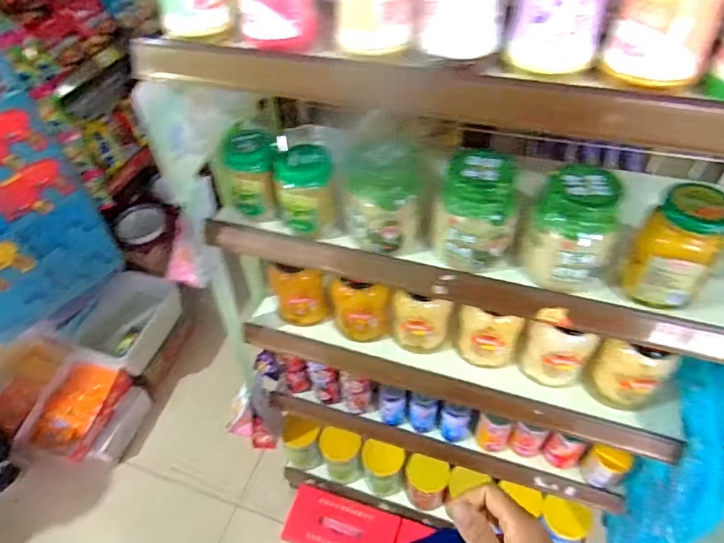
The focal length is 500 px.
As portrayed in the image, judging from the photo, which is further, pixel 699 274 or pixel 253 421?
pixel 253 421

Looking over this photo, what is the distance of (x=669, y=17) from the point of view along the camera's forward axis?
40.0 centimetres

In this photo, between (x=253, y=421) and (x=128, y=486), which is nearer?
(x=253, y=421)

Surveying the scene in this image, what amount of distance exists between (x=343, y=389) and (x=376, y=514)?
1.350 feet

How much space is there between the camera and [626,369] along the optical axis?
71.5 centimetres

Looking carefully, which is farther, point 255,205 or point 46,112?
point 46,112

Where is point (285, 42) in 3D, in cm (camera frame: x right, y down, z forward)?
(-8.0, -23.8, 51.6)

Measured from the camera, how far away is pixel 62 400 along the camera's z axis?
4.905 feet

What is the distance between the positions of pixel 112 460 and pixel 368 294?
1118 millimetres

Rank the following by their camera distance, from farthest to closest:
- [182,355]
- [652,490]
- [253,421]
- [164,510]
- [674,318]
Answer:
1. [182,355]
2. [164,510]
3. [253,421]
4. [652,490]
5. [674,318]

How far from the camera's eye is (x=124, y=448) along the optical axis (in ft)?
4.92

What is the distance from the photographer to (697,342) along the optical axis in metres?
0.62

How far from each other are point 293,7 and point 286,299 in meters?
0.50

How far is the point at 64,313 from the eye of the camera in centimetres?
145.2

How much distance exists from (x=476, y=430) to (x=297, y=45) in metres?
0.79

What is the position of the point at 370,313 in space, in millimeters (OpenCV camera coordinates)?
(15, 71, 826)

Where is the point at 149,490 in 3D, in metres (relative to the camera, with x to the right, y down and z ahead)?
(-0.615, 0.636, 1.437)

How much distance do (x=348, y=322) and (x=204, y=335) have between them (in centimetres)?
97.3

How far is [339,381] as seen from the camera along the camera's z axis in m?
1.03

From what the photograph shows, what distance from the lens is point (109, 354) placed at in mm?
1591

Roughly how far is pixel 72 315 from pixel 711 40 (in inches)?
63.37

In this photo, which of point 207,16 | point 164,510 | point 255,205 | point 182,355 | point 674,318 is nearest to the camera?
point 207,16

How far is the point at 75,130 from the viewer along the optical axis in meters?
1.26
